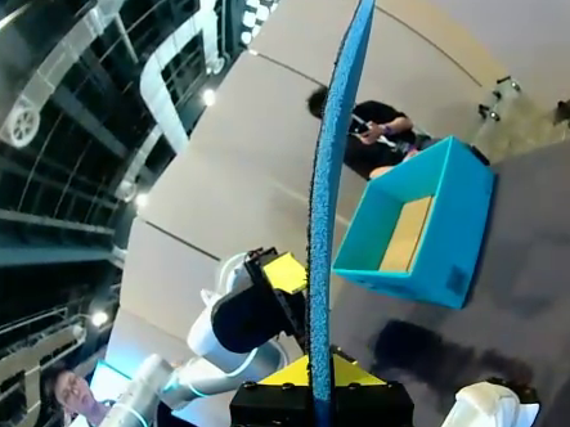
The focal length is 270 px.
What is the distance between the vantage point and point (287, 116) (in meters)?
1.854

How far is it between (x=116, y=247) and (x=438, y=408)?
22.340 ft

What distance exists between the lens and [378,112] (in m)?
1.521

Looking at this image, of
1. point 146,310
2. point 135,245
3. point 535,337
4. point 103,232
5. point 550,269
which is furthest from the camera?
point 103,232

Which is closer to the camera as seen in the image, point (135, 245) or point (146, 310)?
point (135, 245)

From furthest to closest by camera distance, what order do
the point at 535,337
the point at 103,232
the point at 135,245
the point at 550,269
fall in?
the point at 103,232, the point at 135,245, the point at 550,269, the point at 535,337

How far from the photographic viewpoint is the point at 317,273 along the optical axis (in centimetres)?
7.9

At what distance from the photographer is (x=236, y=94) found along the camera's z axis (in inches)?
71.56

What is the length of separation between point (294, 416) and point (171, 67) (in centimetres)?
609.0

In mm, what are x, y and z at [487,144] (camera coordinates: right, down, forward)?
(1476, -595, 1589)

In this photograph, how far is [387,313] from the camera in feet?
1.952

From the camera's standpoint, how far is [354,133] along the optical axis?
5.022ft

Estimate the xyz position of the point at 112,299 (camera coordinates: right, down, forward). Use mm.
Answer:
(-4340, 1859, 5475)

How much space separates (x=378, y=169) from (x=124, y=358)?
2.335 m

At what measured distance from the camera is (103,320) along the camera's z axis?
532.8cm

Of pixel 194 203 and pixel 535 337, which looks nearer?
pixel 535 337

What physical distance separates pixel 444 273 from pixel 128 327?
217.0 cm

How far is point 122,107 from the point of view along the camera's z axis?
4.321m

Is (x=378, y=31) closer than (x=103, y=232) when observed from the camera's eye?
Yes

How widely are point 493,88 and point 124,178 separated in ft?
20.903

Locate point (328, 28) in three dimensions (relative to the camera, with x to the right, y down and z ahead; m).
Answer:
(0.260, -1.402, 1.674)

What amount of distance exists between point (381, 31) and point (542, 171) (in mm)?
1865

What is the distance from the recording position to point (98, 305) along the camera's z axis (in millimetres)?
5360
